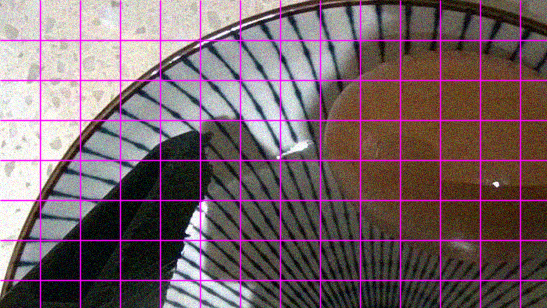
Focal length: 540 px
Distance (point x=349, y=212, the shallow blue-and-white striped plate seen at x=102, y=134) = 7 centimeters
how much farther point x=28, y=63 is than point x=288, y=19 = 4 centimeters
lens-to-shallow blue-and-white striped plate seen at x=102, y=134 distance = 14 centimeters
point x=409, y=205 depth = 11 centimeters
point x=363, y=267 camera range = 14 centimeters
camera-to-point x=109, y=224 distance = 10 centimeters
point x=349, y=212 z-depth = 14 centimeters
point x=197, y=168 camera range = 12 centimeters
